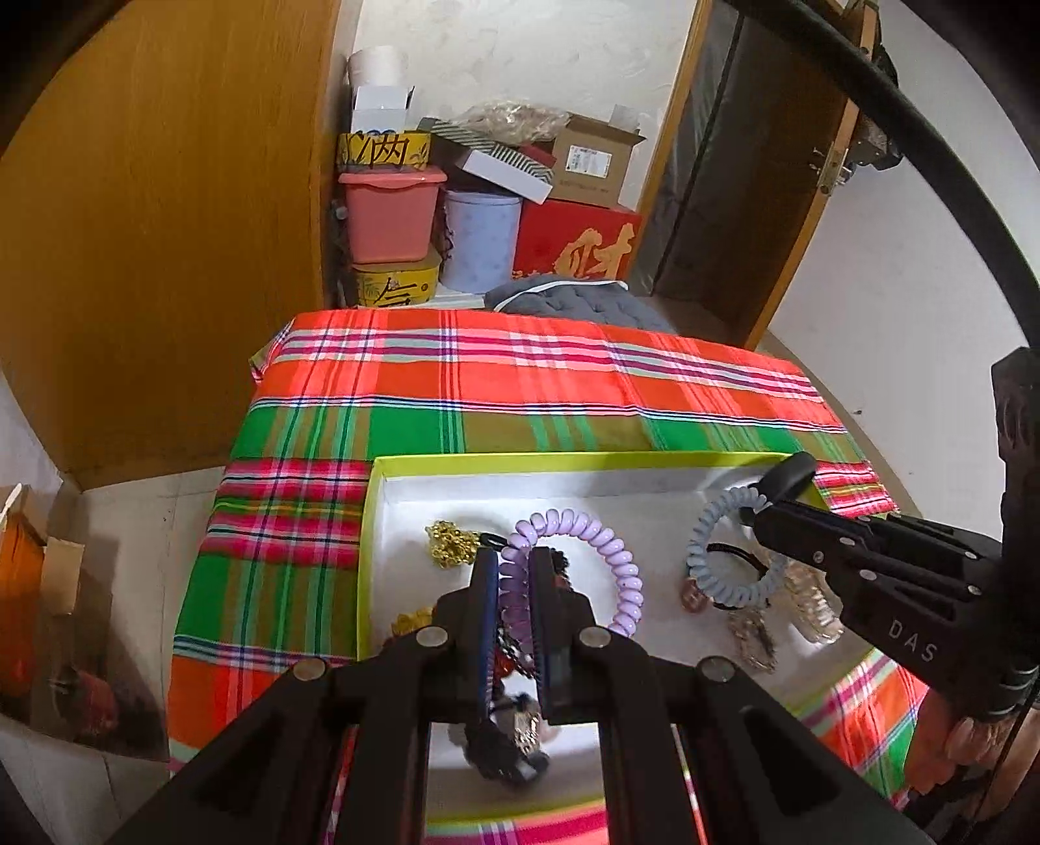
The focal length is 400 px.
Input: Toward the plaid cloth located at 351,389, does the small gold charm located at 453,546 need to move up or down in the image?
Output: up
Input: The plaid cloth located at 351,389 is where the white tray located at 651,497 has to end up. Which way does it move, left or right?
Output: left
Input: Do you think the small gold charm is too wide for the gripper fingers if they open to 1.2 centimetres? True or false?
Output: true
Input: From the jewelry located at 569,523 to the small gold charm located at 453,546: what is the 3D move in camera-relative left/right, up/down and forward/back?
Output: left by 5 centimetres, then down by 2 centimetres, then forward by 5 centimetres
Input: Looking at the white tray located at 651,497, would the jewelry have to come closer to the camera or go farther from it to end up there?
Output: farther
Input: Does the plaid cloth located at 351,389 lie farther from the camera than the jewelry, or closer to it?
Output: farther
